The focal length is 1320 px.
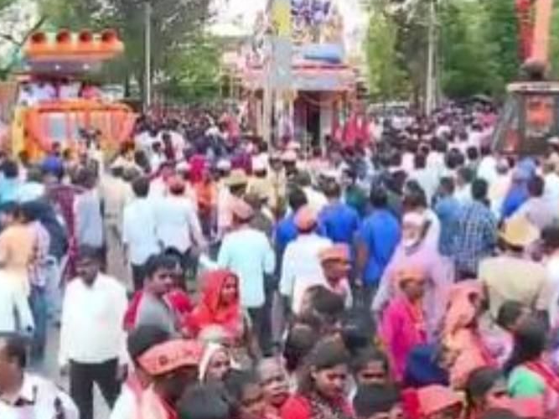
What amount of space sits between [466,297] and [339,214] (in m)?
4.51

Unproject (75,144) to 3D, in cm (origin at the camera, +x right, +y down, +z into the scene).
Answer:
(-337, -107, 2171)

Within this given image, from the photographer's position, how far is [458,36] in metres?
54.0

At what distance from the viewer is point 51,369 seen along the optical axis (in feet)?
36.6

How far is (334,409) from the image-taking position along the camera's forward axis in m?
5.17

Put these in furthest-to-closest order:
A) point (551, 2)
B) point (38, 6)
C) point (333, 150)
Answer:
point (38, 6) > point (551, 2) > point (333, 150)

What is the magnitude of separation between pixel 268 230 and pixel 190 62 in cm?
4325

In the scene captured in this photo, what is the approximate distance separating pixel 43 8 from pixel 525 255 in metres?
54.7

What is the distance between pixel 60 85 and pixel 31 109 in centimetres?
140

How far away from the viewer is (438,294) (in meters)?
8.55

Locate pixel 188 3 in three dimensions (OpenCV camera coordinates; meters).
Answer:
(-3.59, -8.10, 51.85)

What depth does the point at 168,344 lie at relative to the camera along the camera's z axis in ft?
16.6

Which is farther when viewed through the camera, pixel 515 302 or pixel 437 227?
pixel 437 227

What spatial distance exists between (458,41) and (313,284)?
152 ft

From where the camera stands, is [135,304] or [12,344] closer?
[12,344]

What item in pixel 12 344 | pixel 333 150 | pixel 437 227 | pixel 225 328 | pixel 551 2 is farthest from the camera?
pixel 551 2

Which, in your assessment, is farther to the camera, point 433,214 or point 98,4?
point 98,4

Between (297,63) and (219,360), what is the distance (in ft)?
78.3

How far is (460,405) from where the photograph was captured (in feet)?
15.6

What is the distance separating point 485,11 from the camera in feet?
174

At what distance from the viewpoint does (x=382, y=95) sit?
184 feet

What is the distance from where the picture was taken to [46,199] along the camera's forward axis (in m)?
12.1

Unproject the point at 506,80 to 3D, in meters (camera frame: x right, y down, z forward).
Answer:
(9.12, -5.21, 53.67)
